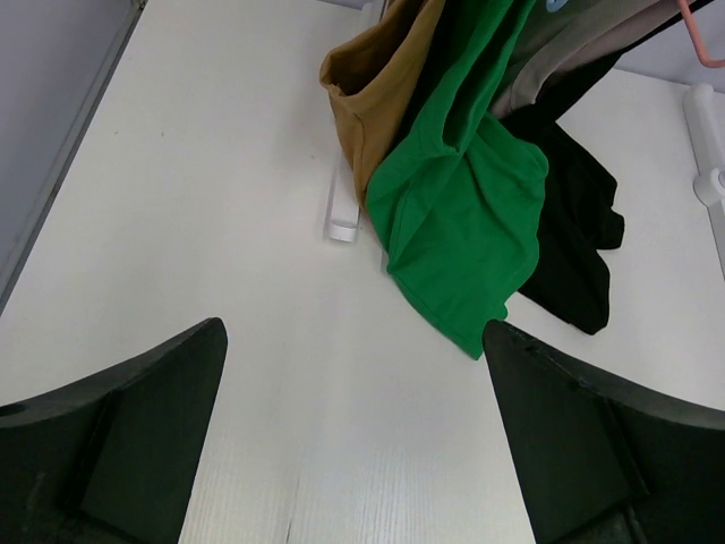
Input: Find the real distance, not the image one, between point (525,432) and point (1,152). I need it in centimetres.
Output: 51.3
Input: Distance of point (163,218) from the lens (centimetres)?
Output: 45.2
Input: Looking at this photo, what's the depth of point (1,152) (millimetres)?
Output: 415
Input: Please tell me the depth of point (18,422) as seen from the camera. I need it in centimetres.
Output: 6.8
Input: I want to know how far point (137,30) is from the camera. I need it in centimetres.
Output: 54.8
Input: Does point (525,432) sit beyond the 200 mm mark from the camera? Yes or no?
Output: No.
